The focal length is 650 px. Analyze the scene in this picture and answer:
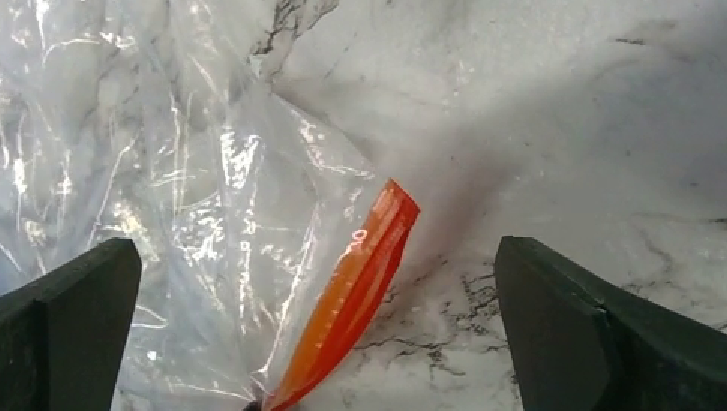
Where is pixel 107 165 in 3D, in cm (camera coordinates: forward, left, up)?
(32.9, 13.2, 2.0)

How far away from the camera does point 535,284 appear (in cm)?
12.5

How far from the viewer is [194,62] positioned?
0.851 ft

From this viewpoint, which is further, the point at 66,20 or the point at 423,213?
the point at 66,20

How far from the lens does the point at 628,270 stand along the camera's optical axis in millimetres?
178

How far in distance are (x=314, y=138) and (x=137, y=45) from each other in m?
0.105

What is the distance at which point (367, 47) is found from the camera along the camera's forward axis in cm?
20.5

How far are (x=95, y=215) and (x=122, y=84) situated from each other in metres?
0.091

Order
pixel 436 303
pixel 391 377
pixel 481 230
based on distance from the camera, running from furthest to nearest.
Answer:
pixel 391 377 > pixel 436 303 > pixel 481 230

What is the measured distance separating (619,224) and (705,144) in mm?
31

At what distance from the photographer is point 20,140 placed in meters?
0.381

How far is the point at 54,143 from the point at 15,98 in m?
0.042

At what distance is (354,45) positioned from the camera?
208mm

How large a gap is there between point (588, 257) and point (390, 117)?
7.3 centimetres

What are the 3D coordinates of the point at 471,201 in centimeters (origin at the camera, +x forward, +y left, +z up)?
(20.1, -3.3, 0.1)

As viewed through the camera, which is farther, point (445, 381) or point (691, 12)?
point (445, 381)

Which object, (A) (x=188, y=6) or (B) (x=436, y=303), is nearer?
(B) (x=436, y=303)

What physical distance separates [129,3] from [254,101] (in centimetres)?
8.0

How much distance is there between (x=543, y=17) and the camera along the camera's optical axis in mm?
168

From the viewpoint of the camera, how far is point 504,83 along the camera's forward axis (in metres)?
0.181

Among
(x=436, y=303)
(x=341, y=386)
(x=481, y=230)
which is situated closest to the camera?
(x=481, y=230)

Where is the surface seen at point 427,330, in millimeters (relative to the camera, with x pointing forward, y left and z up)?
(231, -22, -44)

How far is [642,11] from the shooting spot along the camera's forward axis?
154mm
